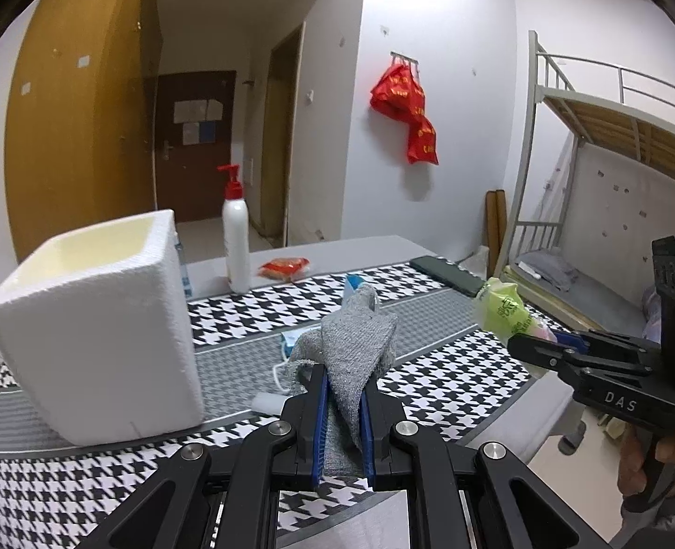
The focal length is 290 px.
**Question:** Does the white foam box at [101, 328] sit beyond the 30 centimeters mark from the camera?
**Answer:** No.

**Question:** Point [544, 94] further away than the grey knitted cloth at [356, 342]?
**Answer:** Yes.

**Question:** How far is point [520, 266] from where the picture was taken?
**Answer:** 141 centimeters.

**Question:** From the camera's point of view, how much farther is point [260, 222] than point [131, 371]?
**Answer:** 285 centimeters.

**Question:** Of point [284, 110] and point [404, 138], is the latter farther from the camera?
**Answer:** No.

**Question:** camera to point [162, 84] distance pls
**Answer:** 253 centimeters.

